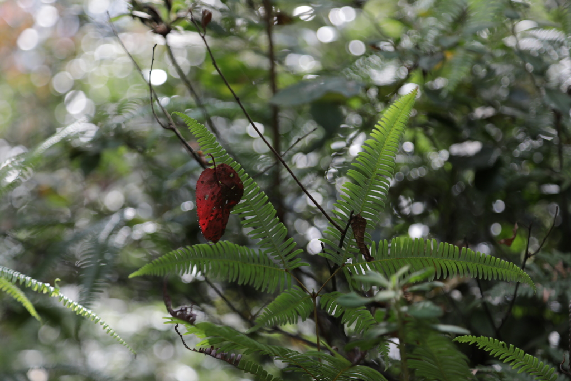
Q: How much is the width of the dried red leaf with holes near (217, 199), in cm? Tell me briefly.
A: I'd say 3.7 cm.
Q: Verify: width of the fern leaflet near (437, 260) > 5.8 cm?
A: No
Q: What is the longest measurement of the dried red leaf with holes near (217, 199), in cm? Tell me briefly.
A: Roughly 6.8 cm.
